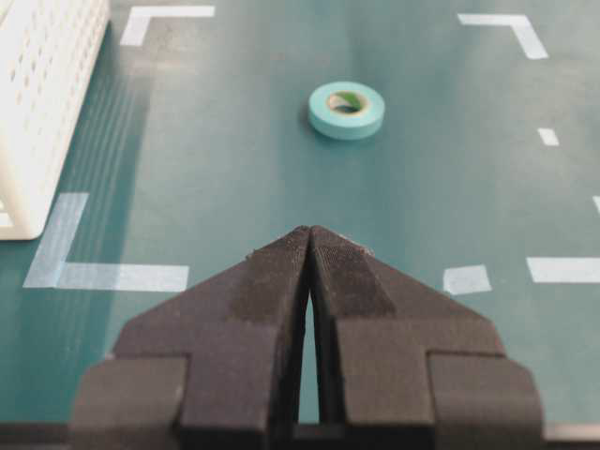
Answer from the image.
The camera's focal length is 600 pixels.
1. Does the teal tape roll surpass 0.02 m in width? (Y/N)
Y
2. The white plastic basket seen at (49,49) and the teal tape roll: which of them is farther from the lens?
the teal tape roll
